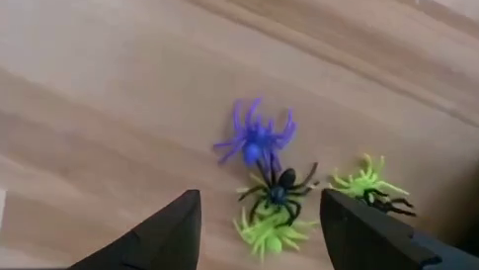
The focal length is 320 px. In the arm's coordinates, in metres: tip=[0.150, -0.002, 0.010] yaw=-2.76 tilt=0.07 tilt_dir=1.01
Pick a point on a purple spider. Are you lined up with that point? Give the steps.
Purple spider: pixel (261, 142)
Going straight down, the gripper lands at: (264, 167)
Error right in the image ≈ -0.002 m
Error up in the image ≈ 0.011 m
Image right, in the arm's axes = (cos(yaw), sin(yaw)) = (cos(-2.76), sin(-2.76)) = (-0.928, -0.372)
Image up, in the arm's axes = (-sin(yaw), cos(yaw)) = (0.372, -0.928)
Move = error right · image right + error up · image up = -0.002 · (-0.928, -0.372) + 0.011 · (0.372, -0.928) = (0.006, -0.009) m
New position = tip + move = (0.150, -0.002) + (0.006, -0.009) = (0.156, -0.011) m
Distance to move = √(0.006² + (-0.009)²) = 0.011 m
Lined up (within 0.02 m)? 0.011 < 0.02, so yes
